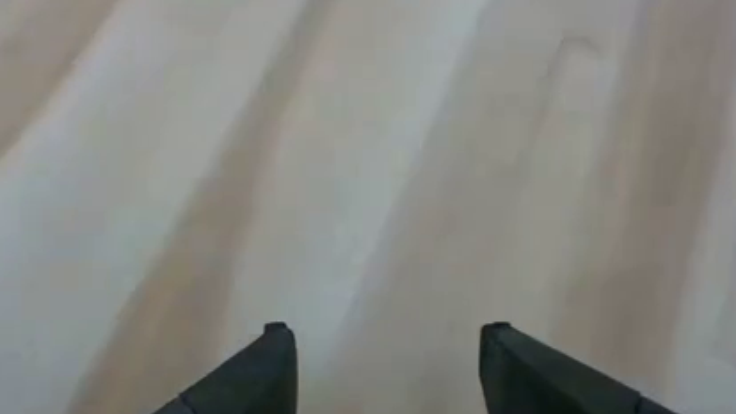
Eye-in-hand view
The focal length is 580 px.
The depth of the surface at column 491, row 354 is 10 centimetres.
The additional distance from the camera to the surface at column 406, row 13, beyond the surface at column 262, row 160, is 2 centimetres.
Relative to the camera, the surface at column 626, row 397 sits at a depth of 8 centimetres.
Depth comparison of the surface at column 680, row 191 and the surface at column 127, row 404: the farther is the surface at column 680, row 191.
